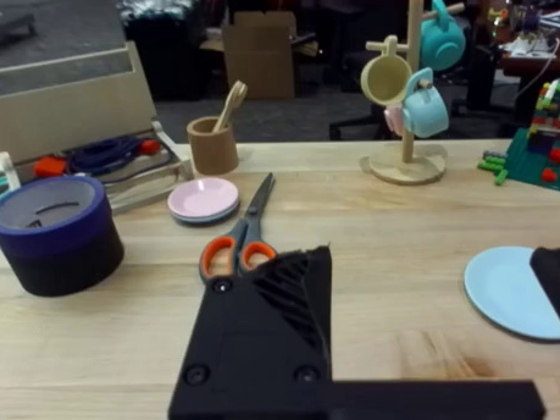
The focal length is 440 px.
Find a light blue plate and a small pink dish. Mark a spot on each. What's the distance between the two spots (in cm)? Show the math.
Light blue plate: pixel (504, 292), depth ≈ 40.6 cm
Small pink dish: pixel (204, 197), depth ≈ 52.9 cm
Offset across the image ≈ 32.4 cm
Depth offset = 52.9 − 40.6 = 12.3 cm
Straight-line distance = √(offset across the image² + depth offset²) = √(32.4² + 12.3²) = 34.7 cm
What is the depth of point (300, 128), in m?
2.806
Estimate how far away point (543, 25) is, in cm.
163.7
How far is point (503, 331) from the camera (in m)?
0.373
